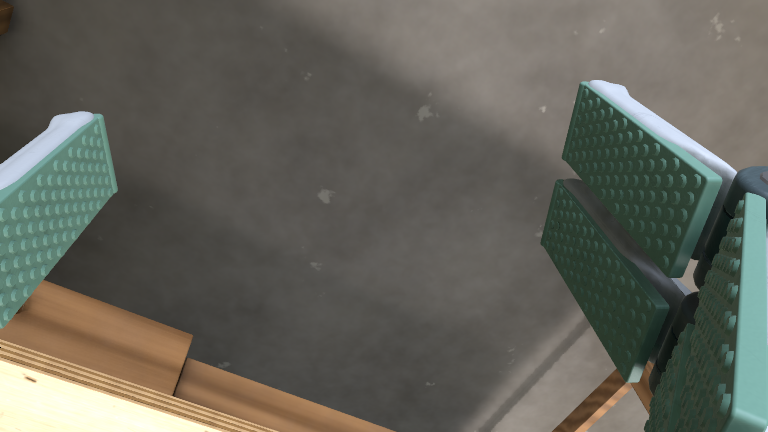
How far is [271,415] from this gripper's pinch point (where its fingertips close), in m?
0.488

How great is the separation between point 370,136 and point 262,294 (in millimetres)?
487

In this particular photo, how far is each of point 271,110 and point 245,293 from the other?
475 mm

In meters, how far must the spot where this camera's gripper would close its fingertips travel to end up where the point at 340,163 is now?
1.036

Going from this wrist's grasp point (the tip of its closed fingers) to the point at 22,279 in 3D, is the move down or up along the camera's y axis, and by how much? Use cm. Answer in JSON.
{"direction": "down", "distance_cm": 2.9}

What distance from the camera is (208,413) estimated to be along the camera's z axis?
506mm

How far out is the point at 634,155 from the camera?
0.141 metres

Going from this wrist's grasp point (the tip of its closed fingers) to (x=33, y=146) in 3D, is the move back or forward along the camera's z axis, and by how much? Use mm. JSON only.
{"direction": "back", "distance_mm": 30}

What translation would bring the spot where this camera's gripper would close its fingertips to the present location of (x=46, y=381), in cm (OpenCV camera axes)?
(-26.5, 15.1, 28.2)

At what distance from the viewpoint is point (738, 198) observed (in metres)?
0.113

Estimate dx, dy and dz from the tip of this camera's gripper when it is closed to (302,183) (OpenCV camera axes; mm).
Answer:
(-166, -57, 1046)

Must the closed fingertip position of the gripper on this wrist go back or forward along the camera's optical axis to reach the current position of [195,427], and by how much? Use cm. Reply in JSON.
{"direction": "forward", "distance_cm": 32.0}

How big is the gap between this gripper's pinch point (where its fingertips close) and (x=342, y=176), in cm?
104.9

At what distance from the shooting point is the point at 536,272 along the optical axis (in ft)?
4.525

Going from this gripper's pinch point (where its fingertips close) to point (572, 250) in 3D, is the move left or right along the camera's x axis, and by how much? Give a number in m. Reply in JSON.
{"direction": "right", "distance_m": 0.073}

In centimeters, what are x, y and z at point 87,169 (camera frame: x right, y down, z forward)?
(-8.6, -1.3, 16.0)

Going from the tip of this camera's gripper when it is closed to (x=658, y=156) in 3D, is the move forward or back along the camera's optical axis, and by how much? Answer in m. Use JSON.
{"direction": "back", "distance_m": 0.043}

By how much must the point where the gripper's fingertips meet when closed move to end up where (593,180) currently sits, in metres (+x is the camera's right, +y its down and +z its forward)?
(0.075, 0.004, -0.012)

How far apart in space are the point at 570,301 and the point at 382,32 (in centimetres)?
83.4

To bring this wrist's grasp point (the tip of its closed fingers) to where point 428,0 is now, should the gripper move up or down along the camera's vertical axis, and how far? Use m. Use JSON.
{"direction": "up", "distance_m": 0.394}
